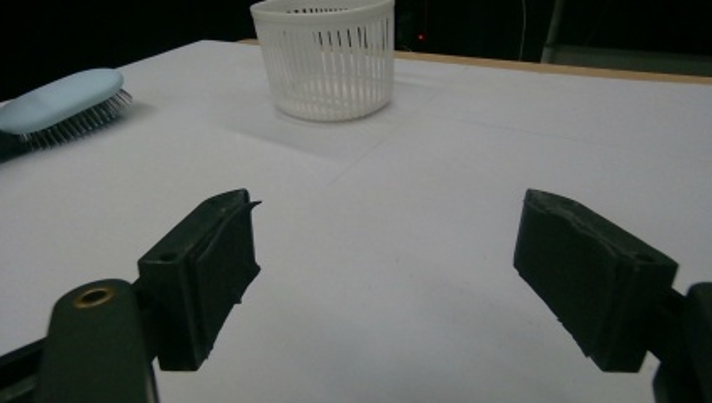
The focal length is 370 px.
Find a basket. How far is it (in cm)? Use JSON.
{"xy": [326, 62], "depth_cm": 29.9}
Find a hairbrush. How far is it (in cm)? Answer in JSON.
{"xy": [61, 101], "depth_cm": 35.0}
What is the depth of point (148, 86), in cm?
47.7
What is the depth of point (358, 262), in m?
0.194
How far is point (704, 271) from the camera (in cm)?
17.1
